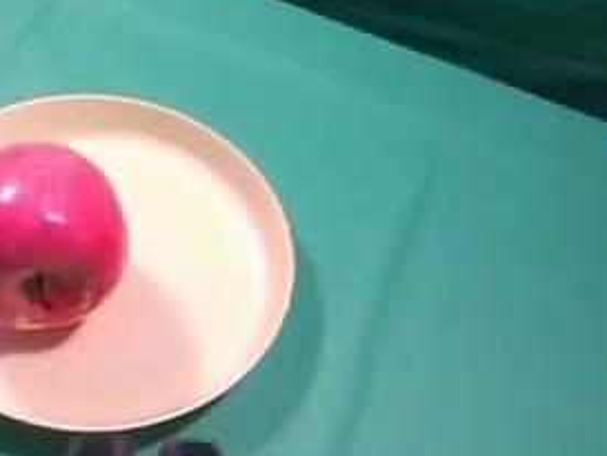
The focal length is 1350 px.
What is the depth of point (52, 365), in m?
0.517
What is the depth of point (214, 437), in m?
0.507
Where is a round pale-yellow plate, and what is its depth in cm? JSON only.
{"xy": [196, 308], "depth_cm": 54.5}
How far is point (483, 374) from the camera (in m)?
0.539
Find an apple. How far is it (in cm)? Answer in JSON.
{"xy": [34, 230], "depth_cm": 46.9}
